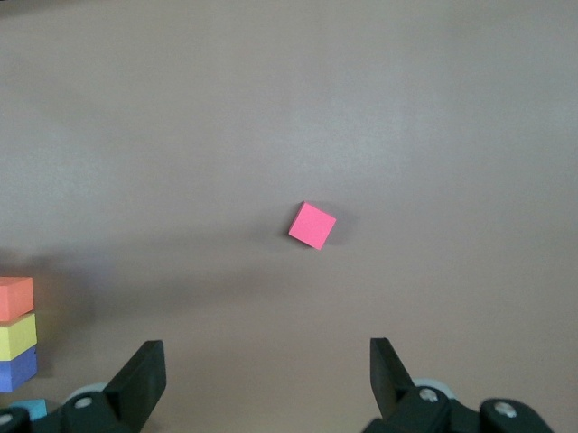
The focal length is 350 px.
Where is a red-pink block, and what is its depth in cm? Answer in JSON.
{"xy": [312, 225], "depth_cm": 58.3}
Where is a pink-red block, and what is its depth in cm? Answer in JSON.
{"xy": [16, 301], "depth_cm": 61.0}
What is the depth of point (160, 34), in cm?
60.5
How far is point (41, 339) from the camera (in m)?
0.661
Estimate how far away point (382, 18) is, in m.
0.603
